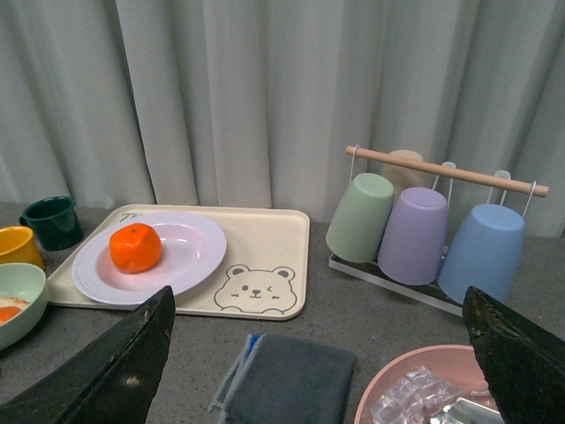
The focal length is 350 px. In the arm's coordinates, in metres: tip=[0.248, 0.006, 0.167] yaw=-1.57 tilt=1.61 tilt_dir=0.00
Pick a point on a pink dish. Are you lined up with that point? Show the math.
Pink dish: at (415, 394)
Going straight down, the gripper lands: below the image
Error right in the image ≈ 0.097 m
Error up in the image ≈ 0.112 m
Image right, in the arm's axes = (cos(yaw), sin(yaw)) = (cos(-1.57), sin(-1.57)) = (0.001, -1.000)
Image up, in the arm's axes = (-sin(yaw), cos(yaw)) = (1.000, 0.001)
Move = error right · image right + error up · image up = 0.097 · (0.001, -1.000) + 0.112 · (1.000, 0.001) = (0.112, -0.097) m
New position = tip + move = (0.248, 0.006) + (0.112, -0.097) = (0.360, -0.091) m
Distance to move = √(0.112² + (-0.097)²) = 0.148 m
Lined up (within 0.02 m)? 0.148 ≥ 0.02, so no
